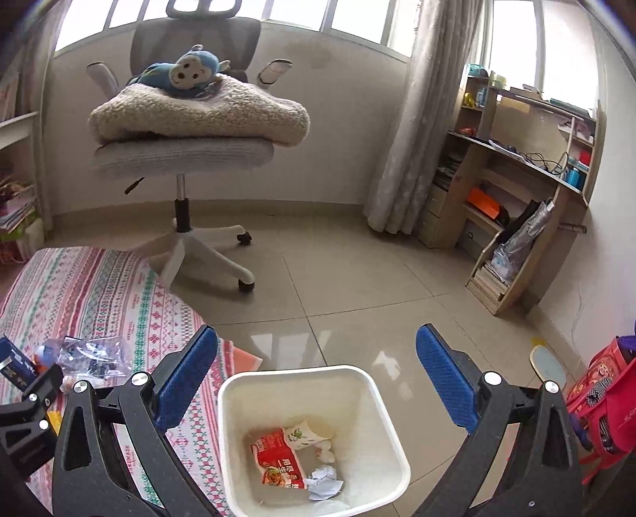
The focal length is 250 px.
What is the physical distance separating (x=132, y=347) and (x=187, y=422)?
153 millimetres

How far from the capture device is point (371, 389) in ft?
1.059

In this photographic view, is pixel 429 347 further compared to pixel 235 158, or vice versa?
pixel 235 158

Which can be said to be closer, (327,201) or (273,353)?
(273,353)

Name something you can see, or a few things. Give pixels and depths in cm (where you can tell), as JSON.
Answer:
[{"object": "bin", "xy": [310, 438], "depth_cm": 38.4}, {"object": "red wrapper", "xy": [278, 457], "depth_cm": 36.9}, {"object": "wooden desk", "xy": [517, 199], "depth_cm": 102.5}, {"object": "red backpack", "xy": [600, 402]}]

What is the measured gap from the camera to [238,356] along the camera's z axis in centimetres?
37.8

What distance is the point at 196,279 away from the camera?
0.816 metres

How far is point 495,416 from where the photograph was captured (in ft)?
0.150

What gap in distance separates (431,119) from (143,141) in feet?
4.024

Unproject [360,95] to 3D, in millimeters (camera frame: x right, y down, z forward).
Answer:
(235, -910, 1123)

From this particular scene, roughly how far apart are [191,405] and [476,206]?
1.571 meters

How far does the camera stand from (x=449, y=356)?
0.080m

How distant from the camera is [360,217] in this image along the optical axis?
5.138 ft

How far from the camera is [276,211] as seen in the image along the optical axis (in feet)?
4.483

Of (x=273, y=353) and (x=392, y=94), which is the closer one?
(x=273, y=353)

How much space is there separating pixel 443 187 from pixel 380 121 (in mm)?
528

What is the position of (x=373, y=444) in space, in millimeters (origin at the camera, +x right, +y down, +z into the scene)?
(84, 282, 290)

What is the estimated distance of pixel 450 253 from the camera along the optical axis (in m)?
1.428
